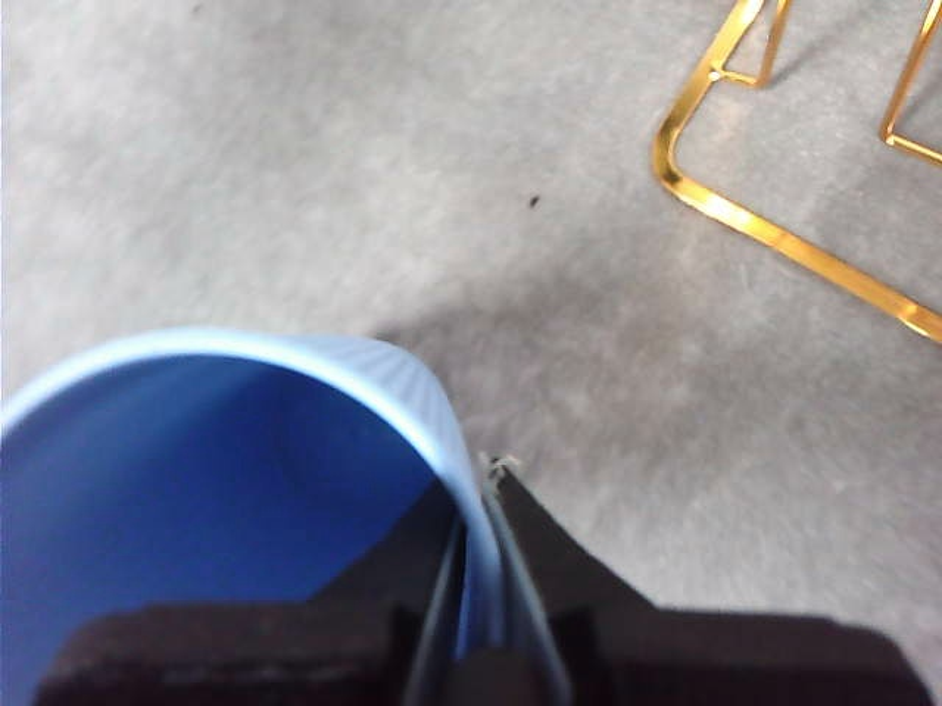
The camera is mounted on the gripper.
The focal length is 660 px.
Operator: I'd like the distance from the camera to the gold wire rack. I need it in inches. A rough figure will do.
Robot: 7
